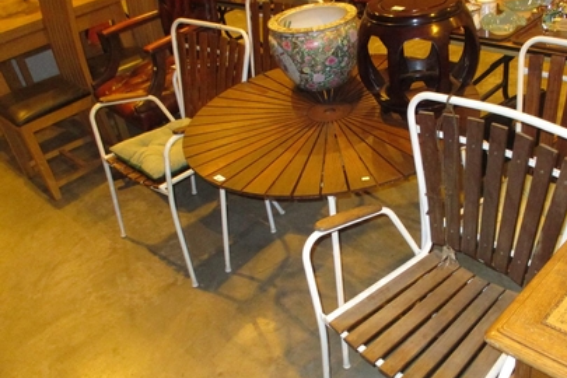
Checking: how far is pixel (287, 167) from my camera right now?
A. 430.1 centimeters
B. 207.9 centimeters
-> B
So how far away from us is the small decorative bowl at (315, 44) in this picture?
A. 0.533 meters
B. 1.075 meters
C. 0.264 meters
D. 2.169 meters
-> D
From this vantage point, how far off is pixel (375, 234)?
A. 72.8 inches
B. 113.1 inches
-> B
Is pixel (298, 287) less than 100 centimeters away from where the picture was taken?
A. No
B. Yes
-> A
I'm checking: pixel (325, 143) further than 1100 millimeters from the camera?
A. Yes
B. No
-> A
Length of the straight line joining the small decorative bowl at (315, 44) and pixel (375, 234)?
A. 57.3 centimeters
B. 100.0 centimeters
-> B
